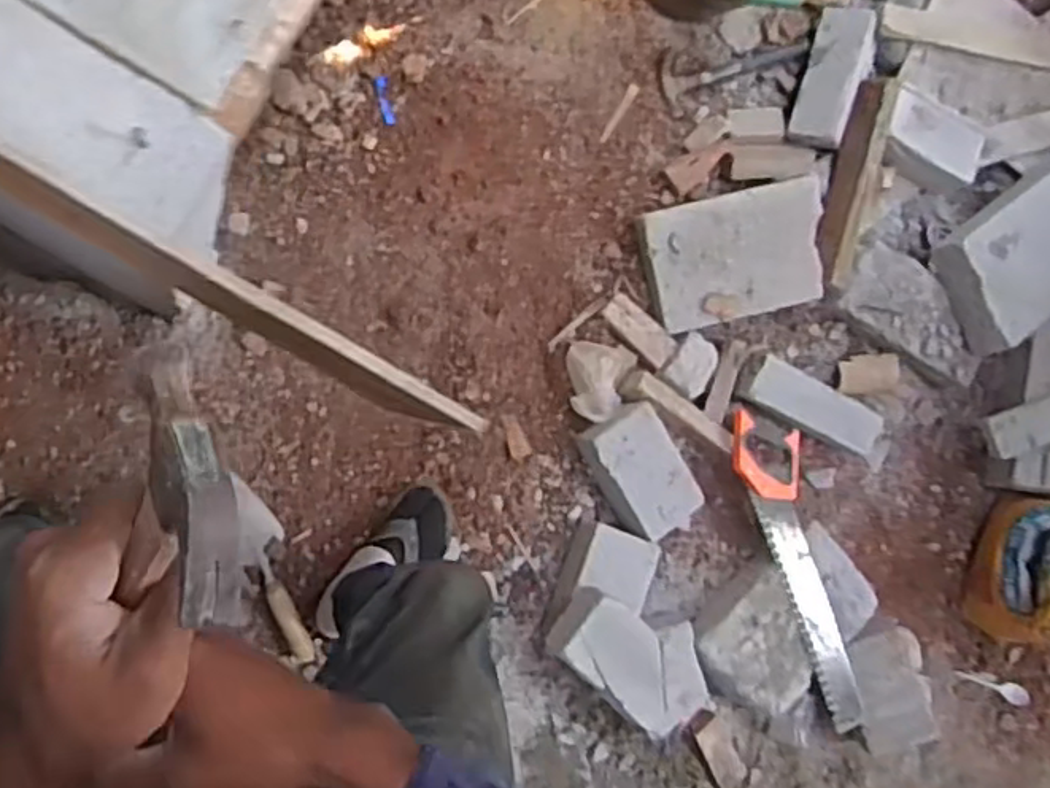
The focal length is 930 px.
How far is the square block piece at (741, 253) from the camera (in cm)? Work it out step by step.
Edges: (642, 256), (822, 214)
Actual size ≈ 30.3 cm
Size in pixels = √((822 - 642)² + (256 - 214)²) = 185 px
Distance = focal length · actual size / size in pixels = 930 · 30.3 / 185 = 152.3 cm
